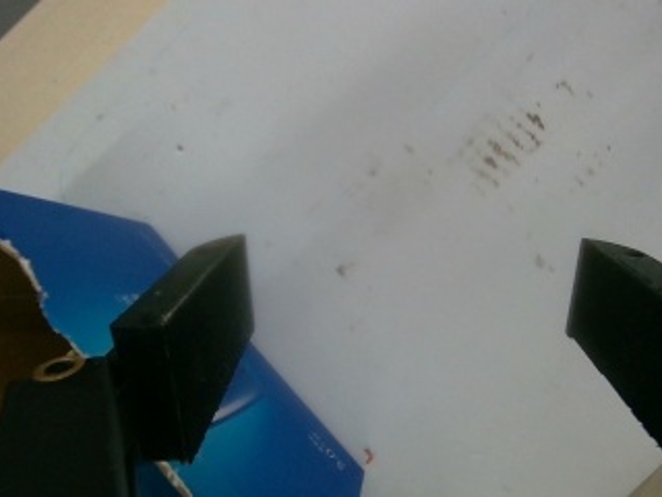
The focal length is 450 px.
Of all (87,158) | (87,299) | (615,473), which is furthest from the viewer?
(87,158)

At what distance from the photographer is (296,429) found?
11.34 inches

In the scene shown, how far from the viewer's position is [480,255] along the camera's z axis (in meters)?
0.318

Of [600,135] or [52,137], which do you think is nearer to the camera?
[600,135]

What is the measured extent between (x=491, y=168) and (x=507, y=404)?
6.72 inches

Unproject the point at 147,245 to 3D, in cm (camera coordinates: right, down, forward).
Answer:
(-12.4, -0.2, 31.6)

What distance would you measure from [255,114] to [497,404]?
10.96 inches

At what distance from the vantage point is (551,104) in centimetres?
31.5

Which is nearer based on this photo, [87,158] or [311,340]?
[311,340]

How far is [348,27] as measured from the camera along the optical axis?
338mm

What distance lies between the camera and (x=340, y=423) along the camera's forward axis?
32.7 cm

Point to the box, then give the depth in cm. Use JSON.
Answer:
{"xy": [61, 311], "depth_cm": 18.8}

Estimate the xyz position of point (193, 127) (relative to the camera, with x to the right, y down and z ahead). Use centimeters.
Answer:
(-10.4, -9.2, 35.2)

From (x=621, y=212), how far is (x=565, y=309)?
0.265 feet

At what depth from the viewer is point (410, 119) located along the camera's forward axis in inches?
12.96

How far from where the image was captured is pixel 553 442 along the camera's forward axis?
12.05 inches

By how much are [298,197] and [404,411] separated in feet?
0.571

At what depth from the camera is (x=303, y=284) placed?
0.335 meters
